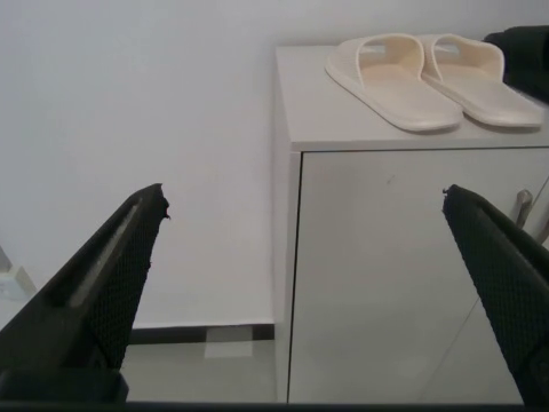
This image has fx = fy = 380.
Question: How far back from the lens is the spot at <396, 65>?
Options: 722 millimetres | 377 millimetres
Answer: 377 millimetres

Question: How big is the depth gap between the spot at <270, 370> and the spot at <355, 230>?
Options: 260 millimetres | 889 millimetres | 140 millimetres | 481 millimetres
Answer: 481 millimetres

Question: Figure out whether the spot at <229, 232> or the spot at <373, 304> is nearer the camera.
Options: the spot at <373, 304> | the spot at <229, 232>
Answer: the spot at <373, 304>

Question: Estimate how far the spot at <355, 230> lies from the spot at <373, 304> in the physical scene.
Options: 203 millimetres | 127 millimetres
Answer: 127 millimetres

